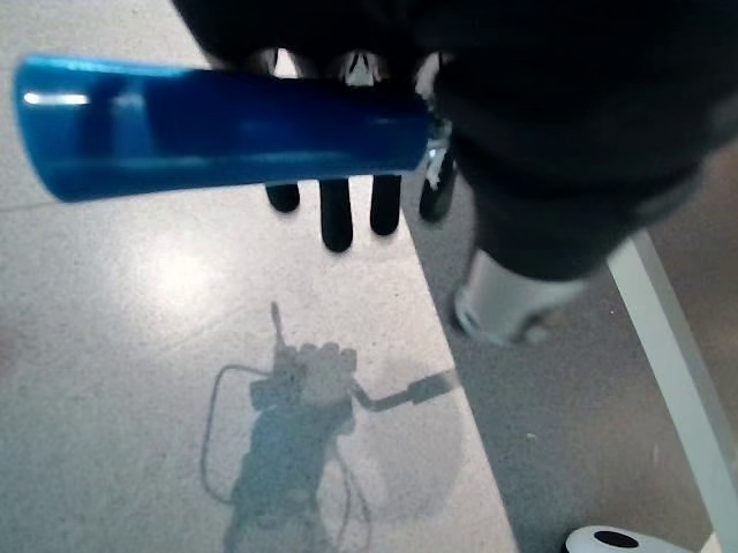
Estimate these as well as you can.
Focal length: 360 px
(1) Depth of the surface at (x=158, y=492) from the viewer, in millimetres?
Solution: 312 mm.
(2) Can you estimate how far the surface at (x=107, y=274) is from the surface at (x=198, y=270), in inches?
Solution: 3.1 in.
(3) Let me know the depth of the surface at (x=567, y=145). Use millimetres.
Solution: 71 mm.
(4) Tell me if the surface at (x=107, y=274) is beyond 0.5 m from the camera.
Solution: No.
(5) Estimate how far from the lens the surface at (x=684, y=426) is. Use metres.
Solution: 0.324 m.
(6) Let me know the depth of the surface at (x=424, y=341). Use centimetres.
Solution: 42.5 cm.
